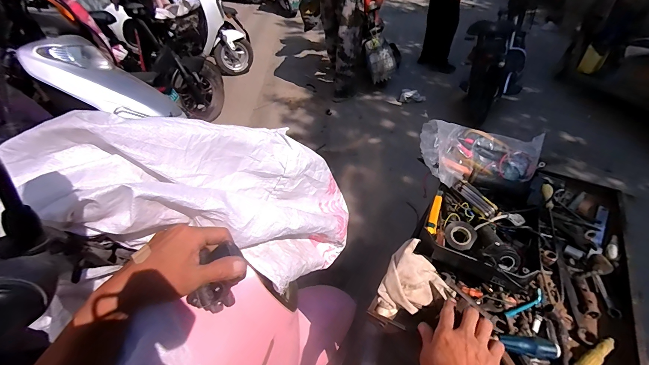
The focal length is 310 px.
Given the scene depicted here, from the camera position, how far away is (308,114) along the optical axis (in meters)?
2.408

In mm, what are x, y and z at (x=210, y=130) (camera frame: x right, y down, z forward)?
(-154, -70, 411)

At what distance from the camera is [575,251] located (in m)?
0.646

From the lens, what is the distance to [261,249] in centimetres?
51.1

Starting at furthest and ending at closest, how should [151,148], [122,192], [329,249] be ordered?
[329,249] → [151,148] → [122,192]

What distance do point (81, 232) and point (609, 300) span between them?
2.773 ft

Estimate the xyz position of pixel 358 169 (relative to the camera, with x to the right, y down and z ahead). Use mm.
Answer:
(217, -85, 1921)

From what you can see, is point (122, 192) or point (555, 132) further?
point (555, 132)

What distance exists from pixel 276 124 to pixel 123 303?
2074 millimetres

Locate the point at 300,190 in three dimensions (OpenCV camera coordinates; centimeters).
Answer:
(-4.5, 1.6, 57.1)

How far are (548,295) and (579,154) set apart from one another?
1.809 metres

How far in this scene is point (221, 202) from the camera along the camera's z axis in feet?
1.253

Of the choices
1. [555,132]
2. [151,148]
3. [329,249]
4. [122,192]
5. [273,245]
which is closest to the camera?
[122,192]

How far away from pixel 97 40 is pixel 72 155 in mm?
1361

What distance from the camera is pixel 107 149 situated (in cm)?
37.7

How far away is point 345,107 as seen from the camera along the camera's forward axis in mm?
2489

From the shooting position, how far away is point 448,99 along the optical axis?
2685 millimetres

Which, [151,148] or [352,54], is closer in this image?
[151,148]

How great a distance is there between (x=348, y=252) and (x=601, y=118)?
2148mm

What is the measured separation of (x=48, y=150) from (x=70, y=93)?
3.705ft

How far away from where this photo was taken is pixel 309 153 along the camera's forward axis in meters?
0.549

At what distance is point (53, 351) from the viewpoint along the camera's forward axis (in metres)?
0.313

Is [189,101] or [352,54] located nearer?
[189,101]
